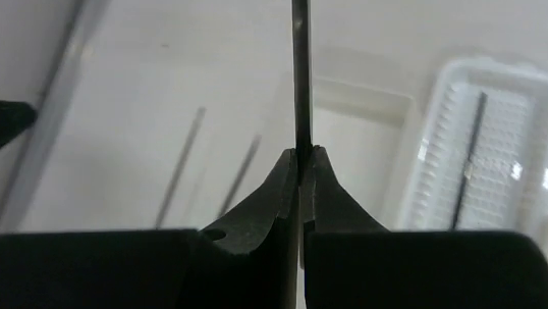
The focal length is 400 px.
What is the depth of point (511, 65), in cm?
38.1
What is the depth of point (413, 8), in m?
0.429
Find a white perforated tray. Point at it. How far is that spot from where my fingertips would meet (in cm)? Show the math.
Where the fingertips would meet: pixel (306, 156), depth ≈ 14.9 cm
White perforated tray: pixel (507, 186), depth ≈ 35.5 cm
Ahead = object depth − fingertip depth = 35.5 − 14.9 = 20.6 cm
Right of the fingertips ≈ 17.1 cm
Down from the fingertips ≈ 5.3 cm
Distance = √(ahead² + right² + down²) = √(20.6² + 17.1² + 5.3²) = 27.3 cm
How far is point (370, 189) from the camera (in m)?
0.396
